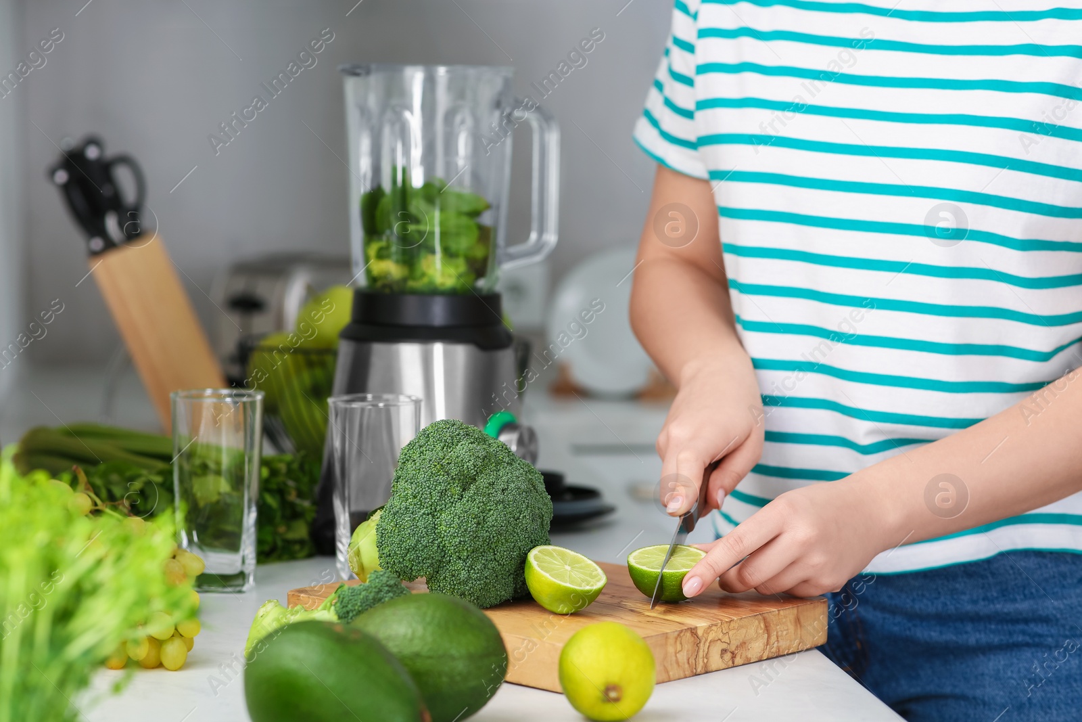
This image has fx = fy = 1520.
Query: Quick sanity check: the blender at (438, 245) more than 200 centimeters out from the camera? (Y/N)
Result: N
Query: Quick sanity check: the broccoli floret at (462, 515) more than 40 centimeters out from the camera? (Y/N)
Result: Y
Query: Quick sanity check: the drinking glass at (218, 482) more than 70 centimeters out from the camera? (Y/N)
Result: Y
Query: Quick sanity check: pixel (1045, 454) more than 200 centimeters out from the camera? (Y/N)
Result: N
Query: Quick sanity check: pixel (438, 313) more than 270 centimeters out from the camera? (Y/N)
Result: N
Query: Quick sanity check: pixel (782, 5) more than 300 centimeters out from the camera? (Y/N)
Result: N
